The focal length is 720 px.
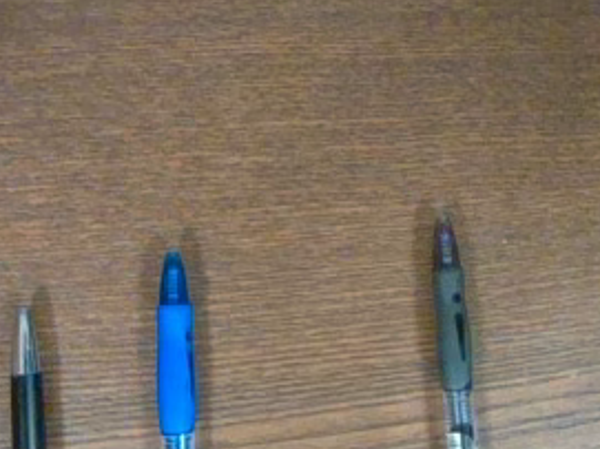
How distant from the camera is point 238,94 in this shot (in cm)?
24.3

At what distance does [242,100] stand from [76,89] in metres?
0.052

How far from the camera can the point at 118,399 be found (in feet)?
0.795

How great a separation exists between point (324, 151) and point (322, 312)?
0.054m

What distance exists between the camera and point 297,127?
0.794 feet

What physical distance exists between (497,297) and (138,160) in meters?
0.127

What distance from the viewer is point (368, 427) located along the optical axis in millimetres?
240

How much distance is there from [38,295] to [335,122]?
110 mm

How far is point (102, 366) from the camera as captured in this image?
0.796 ft

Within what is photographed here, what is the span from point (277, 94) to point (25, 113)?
0.262 feet

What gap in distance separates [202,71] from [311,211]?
0.057 metres

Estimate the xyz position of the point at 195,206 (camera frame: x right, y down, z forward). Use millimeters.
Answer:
(-33, -6, 242)

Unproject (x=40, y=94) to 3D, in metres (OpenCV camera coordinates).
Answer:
(-0.081, -0.042, 0.244)

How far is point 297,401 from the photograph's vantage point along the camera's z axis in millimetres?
241

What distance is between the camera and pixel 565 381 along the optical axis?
9.38 inches

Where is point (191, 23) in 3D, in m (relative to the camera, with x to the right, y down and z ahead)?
(-0.034, -0.066, 0.243)

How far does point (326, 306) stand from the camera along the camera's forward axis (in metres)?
0.241

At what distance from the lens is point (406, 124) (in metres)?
0.241
